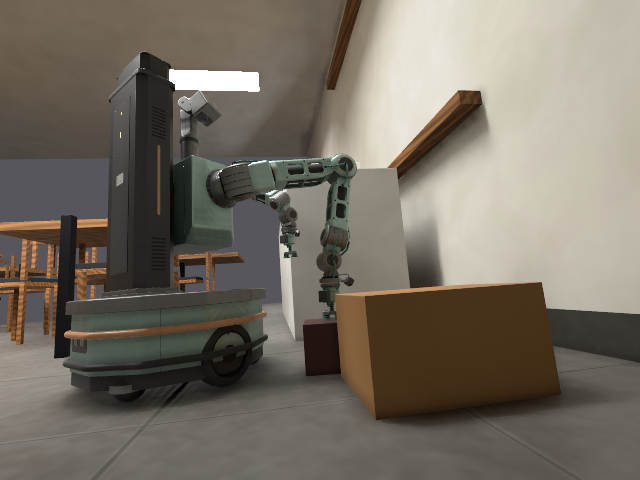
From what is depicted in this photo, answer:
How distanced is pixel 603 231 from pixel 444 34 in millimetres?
1218

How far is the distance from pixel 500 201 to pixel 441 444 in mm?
1035

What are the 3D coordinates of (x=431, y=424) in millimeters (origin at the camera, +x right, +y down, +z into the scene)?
(188, 311, 538)

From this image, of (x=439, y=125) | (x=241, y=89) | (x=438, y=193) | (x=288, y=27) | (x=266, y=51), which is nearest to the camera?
(x=439, y=125)

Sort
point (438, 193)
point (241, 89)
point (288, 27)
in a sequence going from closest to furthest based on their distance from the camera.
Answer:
point (438, 193)
point (288, 27)
point (241, 89)

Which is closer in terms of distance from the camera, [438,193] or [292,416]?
[292,416]

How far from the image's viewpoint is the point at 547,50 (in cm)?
100.4

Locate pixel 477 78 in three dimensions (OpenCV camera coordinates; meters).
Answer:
(0.661, -0.678, 1.338)

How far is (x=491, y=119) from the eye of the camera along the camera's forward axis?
1.268 m

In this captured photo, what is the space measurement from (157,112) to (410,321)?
921mm

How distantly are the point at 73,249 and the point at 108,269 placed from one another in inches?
35.95

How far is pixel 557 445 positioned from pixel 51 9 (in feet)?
15.847

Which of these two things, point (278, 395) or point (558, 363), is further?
point (558, 363)

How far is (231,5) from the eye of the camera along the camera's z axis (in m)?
3.290

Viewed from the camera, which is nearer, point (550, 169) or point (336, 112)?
point (550, 169)

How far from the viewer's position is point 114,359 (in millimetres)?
762

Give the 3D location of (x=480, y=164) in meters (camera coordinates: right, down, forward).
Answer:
(0.678, -0.319, 1.347)

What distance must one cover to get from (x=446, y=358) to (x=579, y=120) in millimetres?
818

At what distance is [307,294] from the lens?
1.547 meters

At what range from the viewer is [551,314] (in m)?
1.038

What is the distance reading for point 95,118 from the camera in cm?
511.3

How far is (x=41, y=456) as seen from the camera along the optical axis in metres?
0.526

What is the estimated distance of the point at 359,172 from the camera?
168.6 centimetres
